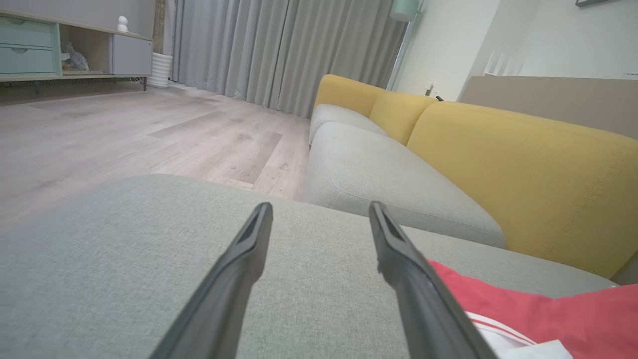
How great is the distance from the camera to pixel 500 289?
0.291 meters

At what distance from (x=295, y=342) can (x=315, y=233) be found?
15.8cm

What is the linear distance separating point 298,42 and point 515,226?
3366 mm

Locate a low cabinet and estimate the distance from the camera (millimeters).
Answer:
[75,50], 1820 millimeters

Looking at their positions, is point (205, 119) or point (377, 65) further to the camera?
point (377, 65)

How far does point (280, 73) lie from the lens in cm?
335.9

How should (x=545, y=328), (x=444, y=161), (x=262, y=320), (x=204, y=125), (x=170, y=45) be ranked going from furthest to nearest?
(x=170, y=45), (x=204, y=125), (x=444, y=161), (x=545, y=328), (x=262, y=320)

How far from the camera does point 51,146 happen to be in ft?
3.371

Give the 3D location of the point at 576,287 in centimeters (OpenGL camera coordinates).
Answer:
(44.3, -16.8, -39.2)

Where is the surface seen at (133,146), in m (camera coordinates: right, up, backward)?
(-0.969, 0.226, -1.244)

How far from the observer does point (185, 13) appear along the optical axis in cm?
303.2

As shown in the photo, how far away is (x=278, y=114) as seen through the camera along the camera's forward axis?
3.256m

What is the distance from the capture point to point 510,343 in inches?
8.27

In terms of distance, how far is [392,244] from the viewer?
0.264 ft

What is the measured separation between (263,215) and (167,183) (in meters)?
0.358

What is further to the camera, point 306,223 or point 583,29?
point 583,29

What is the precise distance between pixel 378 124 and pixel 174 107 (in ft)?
6.089

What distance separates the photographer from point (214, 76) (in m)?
3.341

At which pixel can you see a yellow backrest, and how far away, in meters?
[524,164], 0.748 meters
